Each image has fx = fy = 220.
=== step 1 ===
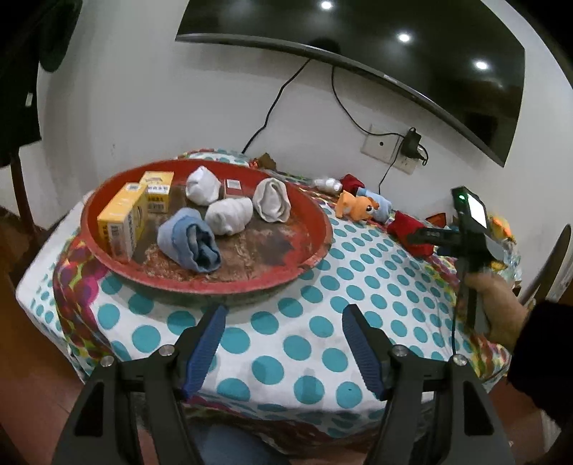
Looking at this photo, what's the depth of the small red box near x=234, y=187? 31.9 cm
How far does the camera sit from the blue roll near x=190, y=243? 17.9 cm
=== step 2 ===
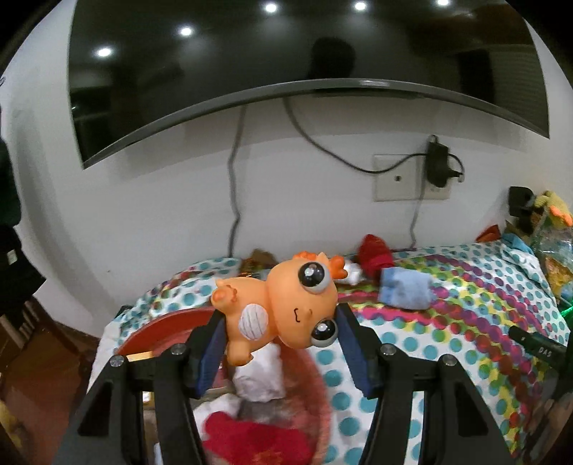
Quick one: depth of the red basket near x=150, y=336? 29.3 cm
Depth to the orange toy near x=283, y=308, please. 10.1 cm
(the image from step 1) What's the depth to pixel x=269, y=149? 52.2 cm
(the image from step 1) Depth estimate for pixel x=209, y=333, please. 9.1 cm
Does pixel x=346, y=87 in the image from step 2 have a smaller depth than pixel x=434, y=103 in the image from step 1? yes
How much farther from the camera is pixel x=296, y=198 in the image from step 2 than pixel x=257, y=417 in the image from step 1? 21.4 cm
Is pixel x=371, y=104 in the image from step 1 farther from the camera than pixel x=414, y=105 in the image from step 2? yes
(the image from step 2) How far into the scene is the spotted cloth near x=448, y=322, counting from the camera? 25.3 cm
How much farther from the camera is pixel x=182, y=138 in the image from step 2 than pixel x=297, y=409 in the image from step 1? 19.3 cm
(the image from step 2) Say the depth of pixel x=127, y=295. 58.4 cm
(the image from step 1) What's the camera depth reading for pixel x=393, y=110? 43.1 cm
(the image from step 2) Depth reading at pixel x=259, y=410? 20.8 cm
